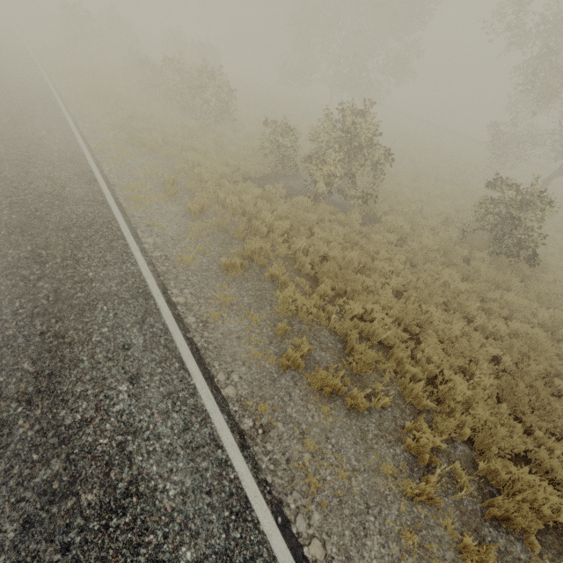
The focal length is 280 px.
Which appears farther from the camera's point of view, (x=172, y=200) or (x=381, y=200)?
(x=381, y=200)

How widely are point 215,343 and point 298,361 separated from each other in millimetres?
1640

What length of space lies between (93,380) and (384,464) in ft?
15.3

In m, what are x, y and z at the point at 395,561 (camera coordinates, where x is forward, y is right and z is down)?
(3.58, 1.45, 3.57)

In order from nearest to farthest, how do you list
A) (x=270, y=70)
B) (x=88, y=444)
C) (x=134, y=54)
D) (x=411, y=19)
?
(x=88, y=444) → (x=134, y=54) → (x=411, y=19) → (x=270, y=70)

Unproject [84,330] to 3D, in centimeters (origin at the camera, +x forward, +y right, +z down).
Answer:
(482, -337, 84)

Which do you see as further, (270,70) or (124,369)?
(270,70)

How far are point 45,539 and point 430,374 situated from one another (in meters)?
6.56

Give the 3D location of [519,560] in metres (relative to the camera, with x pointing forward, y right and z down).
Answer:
(3.88, 3.28, 3.84)

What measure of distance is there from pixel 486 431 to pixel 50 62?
31.8 m

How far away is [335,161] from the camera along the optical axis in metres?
10.6

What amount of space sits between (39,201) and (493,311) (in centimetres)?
1291

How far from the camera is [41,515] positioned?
303 centimetres

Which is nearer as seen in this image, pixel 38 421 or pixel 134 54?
pixel 38 421

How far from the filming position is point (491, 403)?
5.59 m

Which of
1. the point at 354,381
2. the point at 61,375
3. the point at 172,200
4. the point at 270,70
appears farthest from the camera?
the point at 270,70

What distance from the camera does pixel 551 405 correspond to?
591 centimetres

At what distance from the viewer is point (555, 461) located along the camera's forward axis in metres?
4.70

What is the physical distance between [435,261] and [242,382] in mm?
7910

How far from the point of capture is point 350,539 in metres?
3.65

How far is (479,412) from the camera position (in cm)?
530

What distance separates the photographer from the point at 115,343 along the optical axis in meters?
4.78

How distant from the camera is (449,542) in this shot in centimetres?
386
